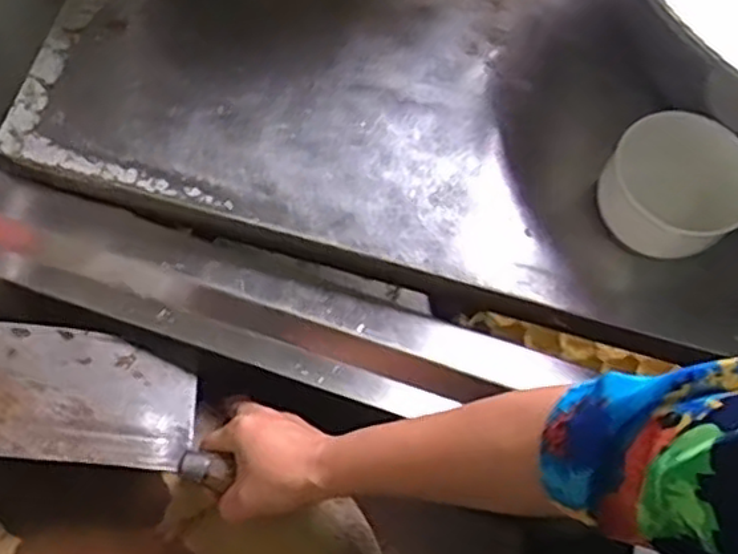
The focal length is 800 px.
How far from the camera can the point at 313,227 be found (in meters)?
0.581

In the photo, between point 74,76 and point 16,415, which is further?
point 74,76

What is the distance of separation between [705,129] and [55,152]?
465mm

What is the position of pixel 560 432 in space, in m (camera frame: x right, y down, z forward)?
(0.104, 0.085, 0.444)

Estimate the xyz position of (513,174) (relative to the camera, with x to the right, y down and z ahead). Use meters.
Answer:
(0.110, -0.078, 0.620)

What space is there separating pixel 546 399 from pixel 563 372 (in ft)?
0.387

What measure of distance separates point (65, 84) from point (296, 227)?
215 millimetres

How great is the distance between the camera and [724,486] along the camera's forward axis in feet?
1.123

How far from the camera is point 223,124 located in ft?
1.977

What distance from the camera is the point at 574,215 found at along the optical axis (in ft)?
2.020

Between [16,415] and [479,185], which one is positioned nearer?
[16,415]

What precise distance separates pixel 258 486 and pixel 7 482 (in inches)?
7.74

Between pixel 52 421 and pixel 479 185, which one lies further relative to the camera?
pixel 479 185

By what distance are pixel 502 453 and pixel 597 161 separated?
26.2 centimetres

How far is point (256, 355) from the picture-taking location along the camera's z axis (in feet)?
1.929

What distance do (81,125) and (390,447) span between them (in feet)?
1.082

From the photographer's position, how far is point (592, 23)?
2.169 feet

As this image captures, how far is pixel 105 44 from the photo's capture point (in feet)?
2.036

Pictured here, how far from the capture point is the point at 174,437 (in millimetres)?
570

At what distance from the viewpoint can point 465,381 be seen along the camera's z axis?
0.588 metres

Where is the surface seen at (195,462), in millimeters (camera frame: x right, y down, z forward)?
(-123, 132, 562)
